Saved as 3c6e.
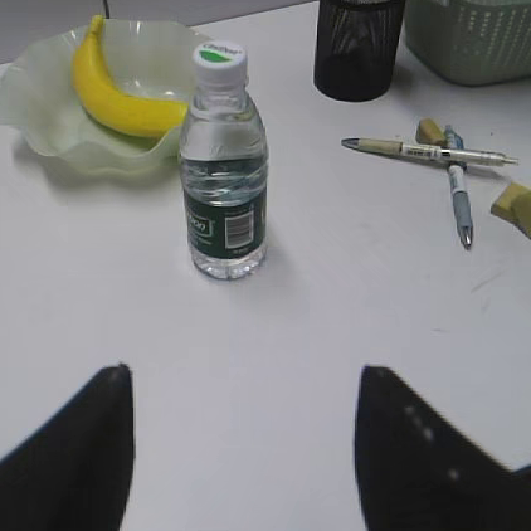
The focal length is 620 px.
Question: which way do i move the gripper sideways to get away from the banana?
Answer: right

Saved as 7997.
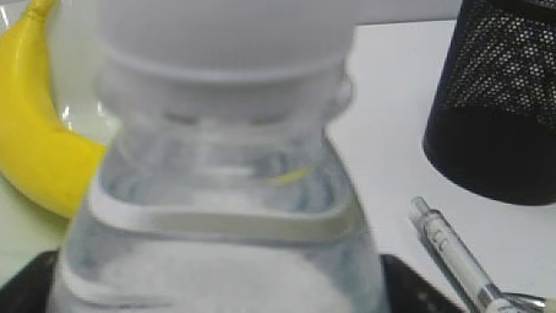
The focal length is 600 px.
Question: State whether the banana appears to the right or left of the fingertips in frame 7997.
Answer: left

